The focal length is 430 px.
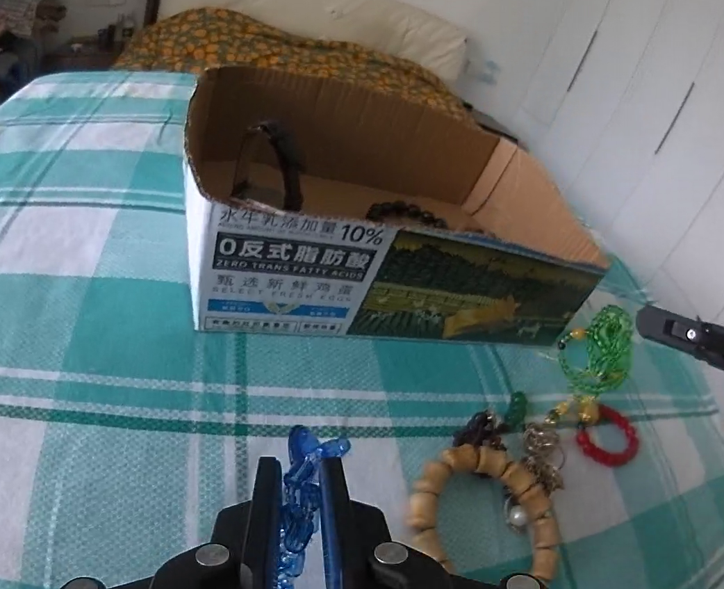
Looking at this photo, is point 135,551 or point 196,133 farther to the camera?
point 196,133

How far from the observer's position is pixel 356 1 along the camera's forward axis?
1.875m

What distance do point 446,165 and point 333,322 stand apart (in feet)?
0.811

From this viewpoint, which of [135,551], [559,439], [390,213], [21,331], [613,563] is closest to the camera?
[135,551]

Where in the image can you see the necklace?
(603, 346)

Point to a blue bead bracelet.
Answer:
(301,506)

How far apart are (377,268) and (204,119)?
188mm

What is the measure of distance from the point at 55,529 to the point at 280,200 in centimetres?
27.3

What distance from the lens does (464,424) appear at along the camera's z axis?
0.767ft

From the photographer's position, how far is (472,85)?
99.29 inches

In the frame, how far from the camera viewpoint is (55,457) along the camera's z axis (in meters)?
0.135

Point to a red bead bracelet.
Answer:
(610, 447)

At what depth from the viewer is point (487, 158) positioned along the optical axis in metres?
0.414

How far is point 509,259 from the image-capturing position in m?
0.234

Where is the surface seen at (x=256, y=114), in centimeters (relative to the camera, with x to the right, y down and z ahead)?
(-8.1, -15.1, 32.5)

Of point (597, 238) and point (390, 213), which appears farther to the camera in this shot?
point (597, 238)

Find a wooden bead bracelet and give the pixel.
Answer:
(481, 513)

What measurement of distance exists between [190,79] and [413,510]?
617 mm

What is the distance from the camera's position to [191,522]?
14.1cm

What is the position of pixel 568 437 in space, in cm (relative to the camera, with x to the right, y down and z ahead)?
(14.5, 9.0, 25.8)

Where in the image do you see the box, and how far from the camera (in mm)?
(370, 291), 226 mm

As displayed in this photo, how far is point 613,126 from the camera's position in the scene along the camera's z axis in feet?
6.496
